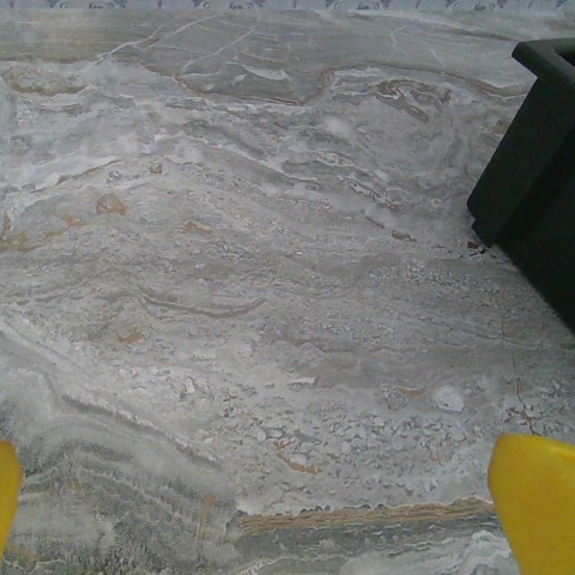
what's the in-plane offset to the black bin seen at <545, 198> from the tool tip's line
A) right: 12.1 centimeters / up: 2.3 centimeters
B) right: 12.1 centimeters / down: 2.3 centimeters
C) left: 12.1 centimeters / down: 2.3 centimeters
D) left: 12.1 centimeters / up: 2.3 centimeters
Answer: A
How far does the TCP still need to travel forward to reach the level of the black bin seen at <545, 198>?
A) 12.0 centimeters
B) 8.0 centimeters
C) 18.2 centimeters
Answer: A
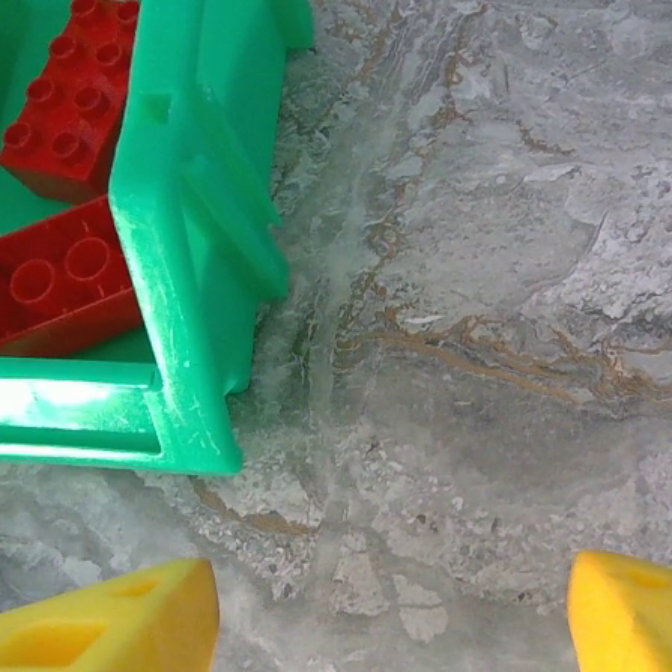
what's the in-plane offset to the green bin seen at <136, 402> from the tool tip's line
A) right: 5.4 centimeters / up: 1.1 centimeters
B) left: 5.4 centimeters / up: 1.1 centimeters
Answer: B
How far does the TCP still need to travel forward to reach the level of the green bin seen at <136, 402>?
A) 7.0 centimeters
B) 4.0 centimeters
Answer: B
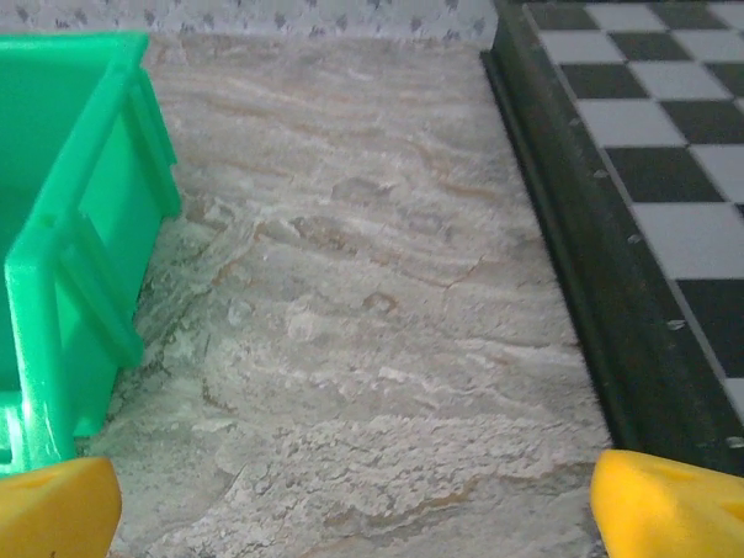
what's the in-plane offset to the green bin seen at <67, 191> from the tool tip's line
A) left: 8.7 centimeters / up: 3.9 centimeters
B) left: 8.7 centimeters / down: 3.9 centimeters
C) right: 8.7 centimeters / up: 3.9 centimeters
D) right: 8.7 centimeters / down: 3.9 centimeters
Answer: A
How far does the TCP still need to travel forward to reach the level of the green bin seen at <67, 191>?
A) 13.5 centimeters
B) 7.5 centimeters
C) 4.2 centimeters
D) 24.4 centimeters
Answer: B
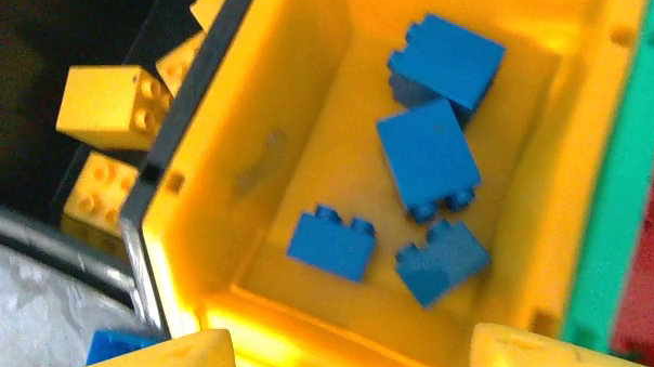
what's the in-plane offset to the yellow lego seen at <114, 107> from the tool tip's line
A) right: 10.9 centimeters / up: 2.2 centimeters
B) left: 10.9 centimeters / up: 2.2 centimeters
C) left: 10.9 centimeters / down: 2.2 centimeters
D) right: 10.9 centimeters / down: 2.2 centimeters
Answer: B
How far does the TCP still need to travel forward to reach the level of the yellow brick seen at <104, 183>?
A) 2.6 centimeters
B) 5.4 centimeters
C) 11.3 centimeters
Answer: C
